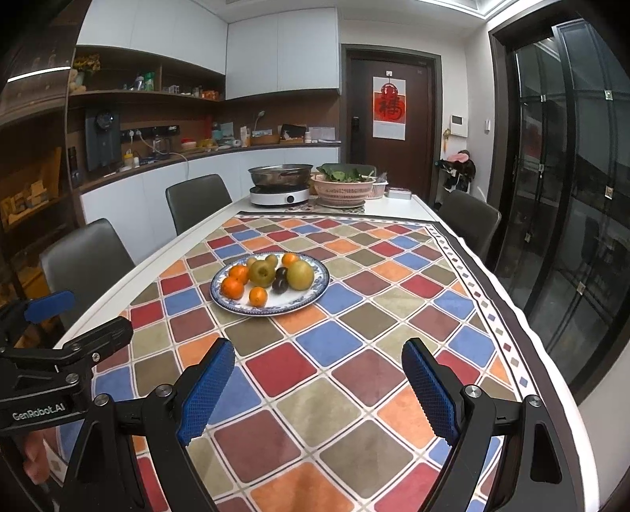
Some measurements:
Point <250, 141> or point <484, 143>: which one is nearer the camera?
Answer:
point <484, 143>
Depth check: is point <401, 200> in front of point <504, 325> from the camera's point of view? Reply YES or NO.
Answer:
NO
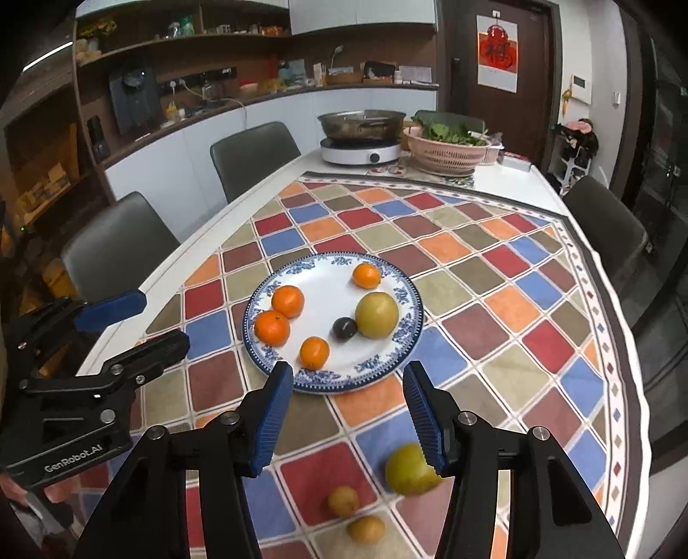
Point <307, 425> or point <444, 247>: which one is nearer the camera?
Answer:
point <307, 425>
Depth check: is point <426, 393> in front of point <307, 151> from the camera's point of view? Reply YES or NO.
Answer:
YES
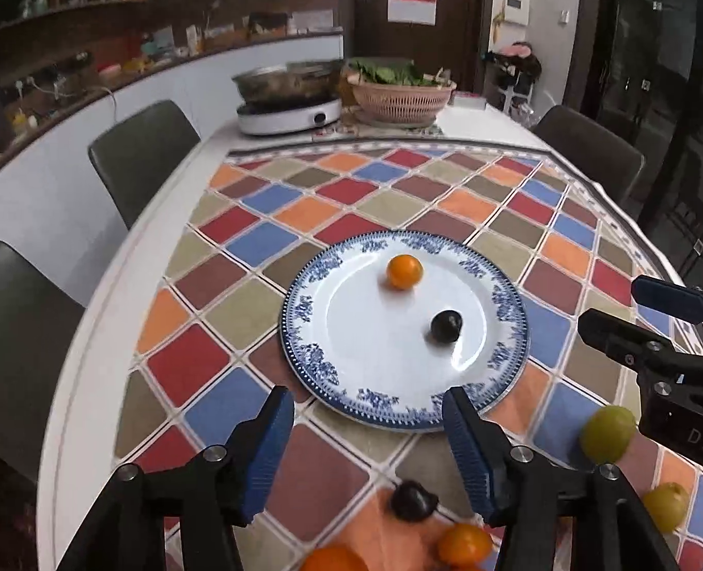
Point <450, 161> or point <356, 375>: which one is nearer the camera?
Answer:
point <356, 375>
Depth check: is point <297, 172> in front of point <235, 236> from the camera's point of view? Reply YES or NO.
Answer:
NO
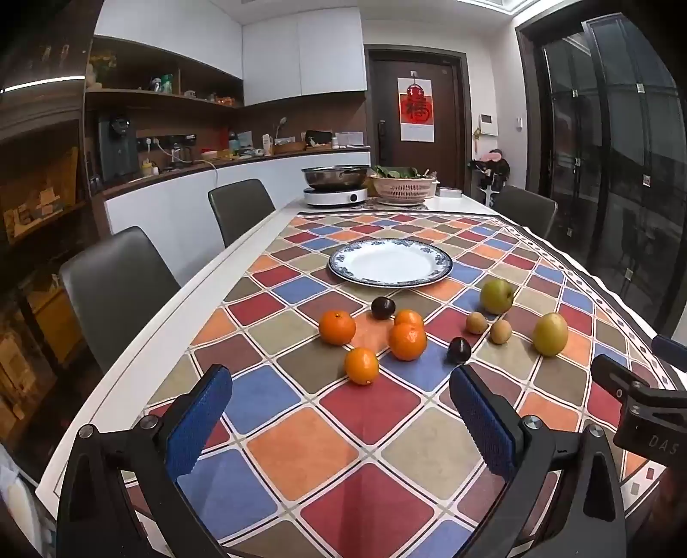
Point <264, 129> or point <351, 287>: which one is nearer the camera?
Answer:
point <351, 287>
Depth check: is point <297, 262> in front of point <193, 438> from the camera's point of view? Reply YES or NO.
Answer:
NO
